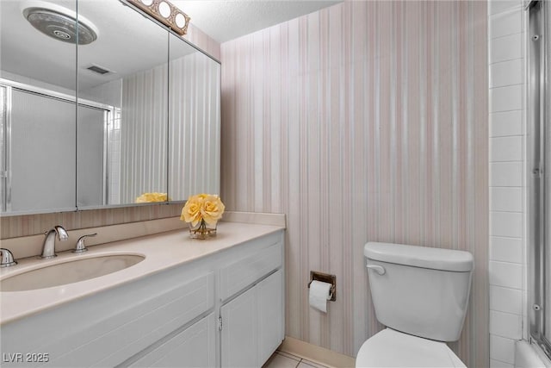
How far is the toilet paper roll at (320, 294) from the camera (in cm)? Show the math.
Opposite edges: (320, 281), (320, 311)
Physical size ≈ 17.9 cm
Size in pixels = 311 - 281 = 30 px
Focal length ≈ 250 px
Distance = focal length · physical size / size in pixels = 250 · 17.9 / 30 = 149.2 cm
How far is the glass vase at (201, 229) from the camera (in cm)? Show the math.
Opposite edges: (189, 229), (216, 229)
Physical size ≈ 14.5 cm
Size in pixels = 216 - 189 = 27 px
Distance = focal length · physical size / size in pixels = 250 · 14.5 / 27 = 134.3 cm
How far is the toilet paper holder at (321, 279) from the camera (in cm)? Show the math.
Opposite edges: (329, 273), (329, 300)
Physical size ≈ 16.7 cm
Size in pixels = 300 - 273 = 27 px
Distance = focal length · physical size / size in pixels = 250 · 16.7 / 27 = 154.6 cm
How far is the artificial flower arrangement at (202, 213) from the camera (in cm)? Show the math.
Opposite edges: (203, 193), (203, 239)
Physical size ≈ 24.1 cm
Size in pixels = 239 - 193 = 46 px
Distance = focal length · physical size / size in pixels = 250 · 24.1 / 46 = 131.0 cm
